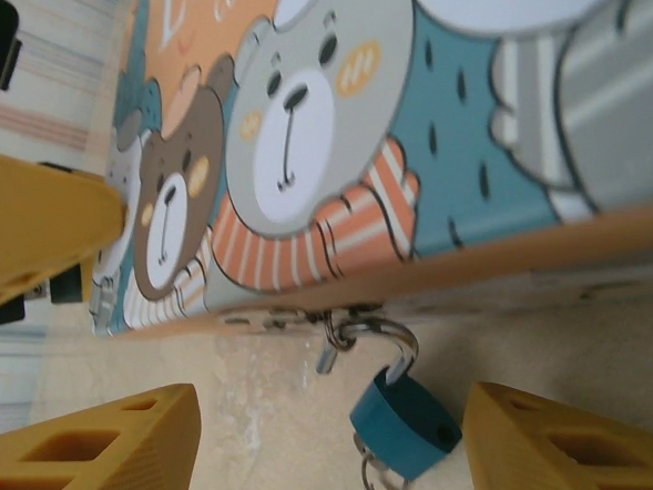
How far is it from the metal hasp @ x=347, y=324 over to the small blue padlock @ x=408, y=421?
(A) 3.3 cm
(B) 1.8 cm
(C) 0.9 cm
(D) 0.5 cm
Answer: (A)
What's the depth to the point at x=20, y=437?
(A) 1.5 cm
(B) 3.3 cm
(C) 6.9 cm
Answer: (C)
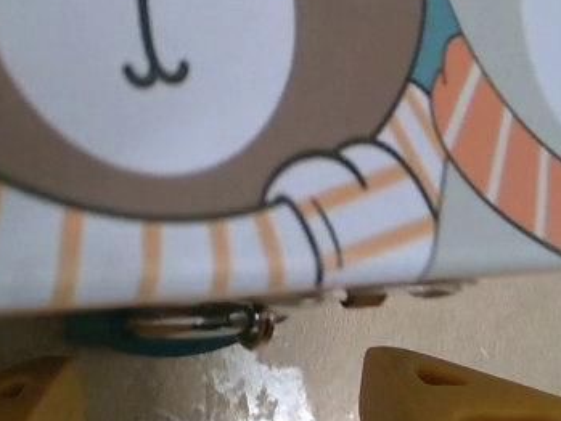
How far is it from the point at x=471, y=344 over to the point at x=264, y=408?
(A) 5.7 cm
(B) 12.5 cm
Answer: (A)
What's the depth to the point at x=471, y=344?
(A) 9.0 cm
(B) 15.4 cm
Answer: (B)
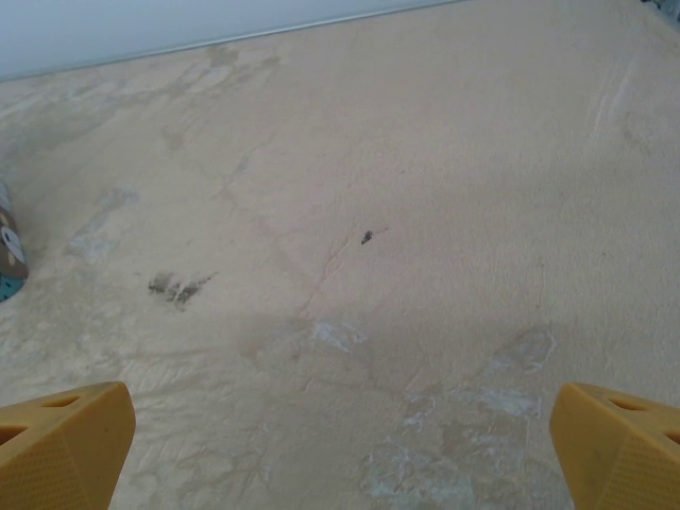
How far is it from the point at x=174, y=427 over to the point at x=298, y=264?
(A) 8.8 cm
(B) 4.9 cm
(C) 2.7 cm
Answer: (A)
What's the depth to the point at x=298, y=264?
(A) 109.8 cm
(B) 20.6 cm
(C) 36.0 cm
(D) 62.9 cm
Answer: (B)
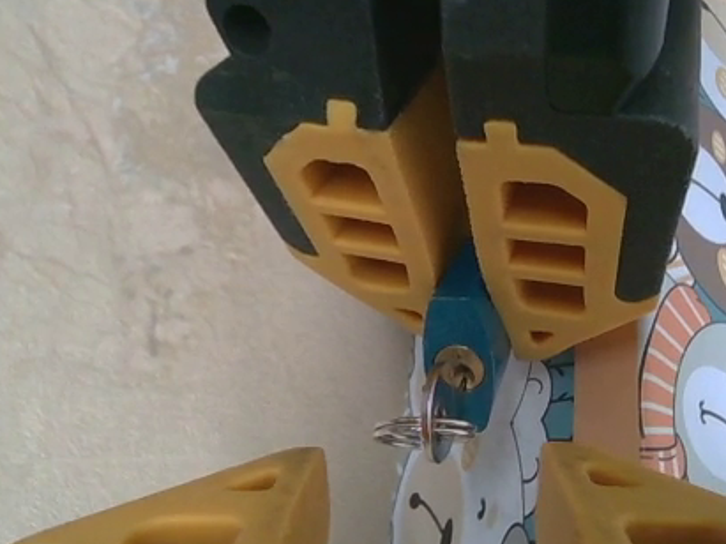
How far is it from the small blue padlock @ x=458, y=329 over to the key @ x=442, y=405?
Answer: 1.4 cm
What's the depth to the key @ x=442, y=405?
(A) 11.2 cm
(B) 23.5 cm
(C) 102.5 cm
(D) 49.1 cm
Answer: (A)
